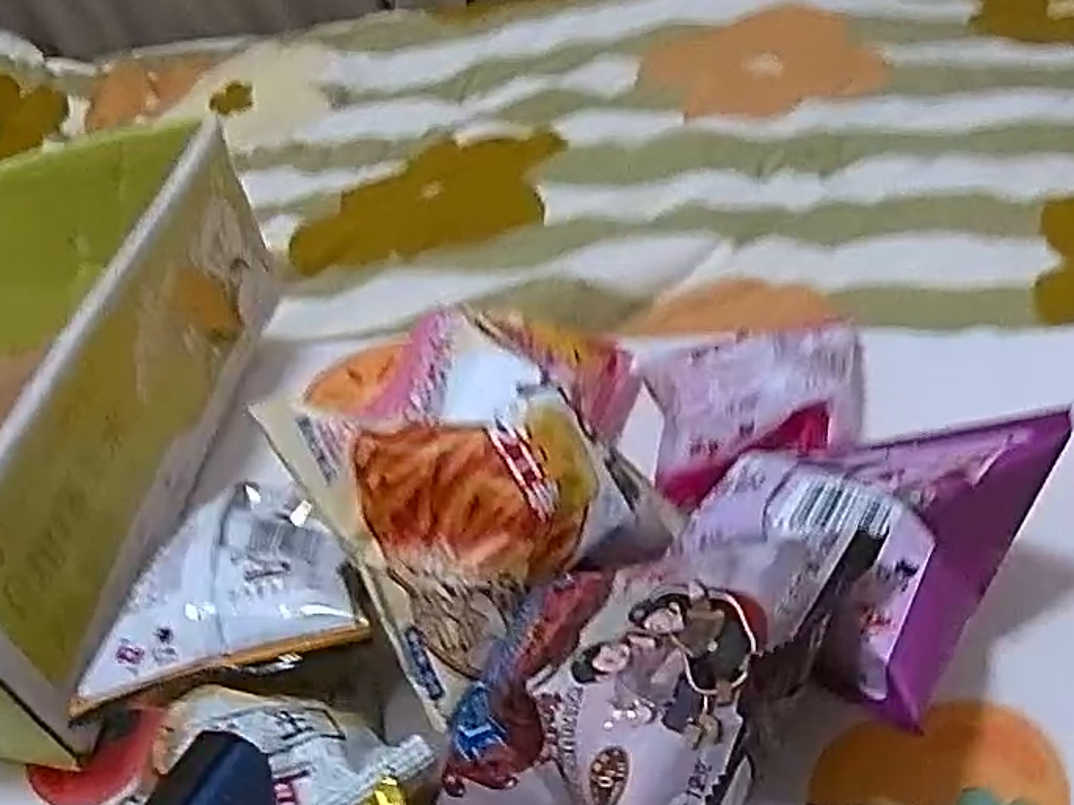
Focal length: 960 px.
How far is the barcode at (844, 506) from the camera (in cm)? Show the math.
Real size ≈ 3.4 cm
Opposite edges: (772, 506), (897, 506)
Size in pixels = 897 - 772 = 125 px
Distance = focal length · real size / size in pixels = 960 · 3.4 / 125 = 26.1 cm
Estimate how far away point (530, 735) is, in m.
0.228
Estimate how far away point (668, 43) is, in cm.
100.8
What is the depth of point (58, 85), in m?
1.114
